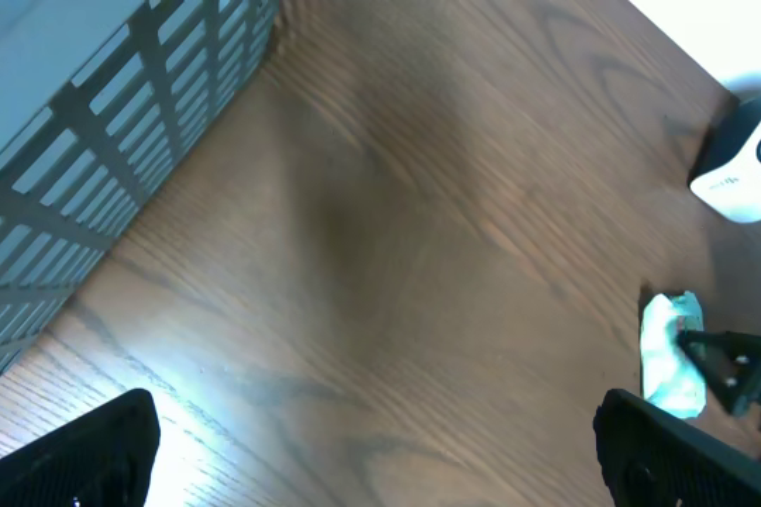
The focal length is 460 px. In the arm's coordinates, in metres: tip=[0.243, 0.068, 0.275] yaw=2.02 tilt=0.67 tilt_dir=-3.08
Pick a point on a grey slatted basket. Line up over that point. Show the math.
Grey slatted basket: pixel (13, 245)
Spot straight below the gripper: (267, 348)
Offset right in the picture ~ -0.115 m
Offset up in the picture ~ 0.049 m
Picture right, in the arm's axes = (cos(yaw), sin(yaw)) = (cos(2.02), sin(2.02)) = (-0.434, 0.901)
Picture up, in the arm's axes = (-sin(yaw), cos(yaw)) = (-0.901, -0.434)
Move = offset right * picture right + offset up * picture up = -0.115 * (-0.434, 0.901) + 0.049 * (-0.901, -0.434) = (0.006, -0.125) m
New position = tip + move = (0.243, 0.068) + (0.006, -0.125) = (0.249, -0.057) m
Distance to move = sqrt(0.006**2 + (-0.125)**2) = 0.125 m
Lined up before moving (within 0.02 m)? 0.125 >= 0.02, so no
